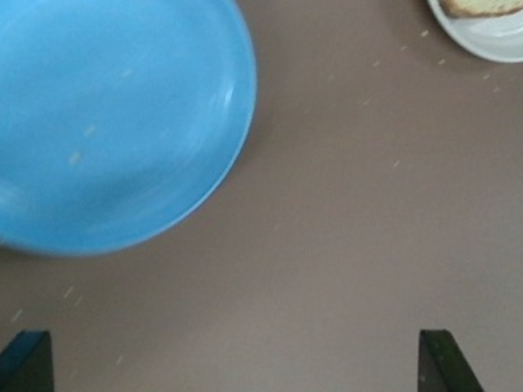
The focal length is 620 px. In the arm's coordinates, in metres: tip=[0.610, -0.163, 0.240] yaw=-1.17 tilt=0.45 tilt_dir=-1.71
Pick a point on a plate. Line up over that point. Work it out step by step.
Plate: at (74, 85)
Spot straight below the gripper: (105, 99)
Error right in the image ≈ -0.017 m
Error up in the image ≈ 0.011 m
Image right, in the arm's axes = (cos(yaw), sin(yaw)) = (cos(-1.17), sin(-1.17)) = (0.390, -0.921)
Image up, in the arm's axes = (-sin(yaw), cos(yaw)) = (0.921, 0.390)
Move = error right × image right + error up × image up = -0.017 × (0.390, -0.921) + 0.011 × (0.921, 0.390) = (0.004, 0.020) m
Goal = tip + move = (0.610, -0.163) + (0.004, 0.020) = (0.614, -0.143) m
Distance to move = √(0.004² + 0.020²) = 0.02040 m
Lined up already (within 0.02 m)? 0.02040 ≥ 0.02, so no
